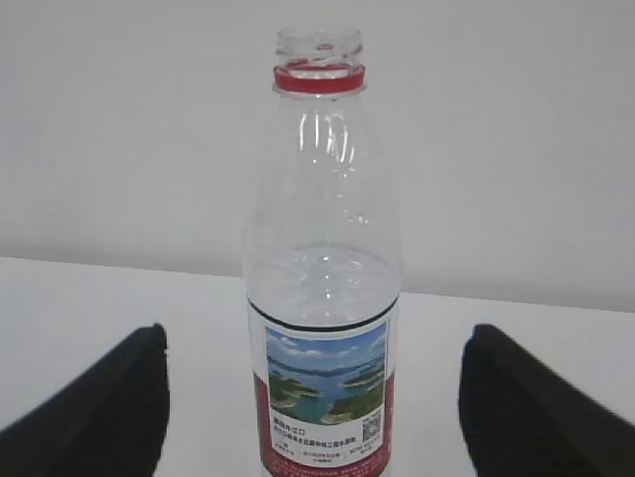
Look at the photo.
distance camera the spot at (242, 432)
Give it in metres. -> 0.325
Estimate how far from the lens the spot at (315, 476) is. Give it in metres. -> 0.242
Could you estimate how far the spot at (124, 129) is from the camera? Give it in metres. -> 0.450
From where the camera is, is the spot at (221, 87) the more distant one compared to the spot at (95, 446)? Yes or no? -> Yes
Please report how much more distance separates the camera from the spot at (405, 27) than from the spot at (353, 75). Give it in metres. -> 0.194
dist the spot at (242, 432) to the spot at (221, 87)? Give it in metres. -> 0.244
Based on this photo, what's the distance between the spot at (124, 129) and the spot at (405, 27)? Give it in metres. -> 0.232
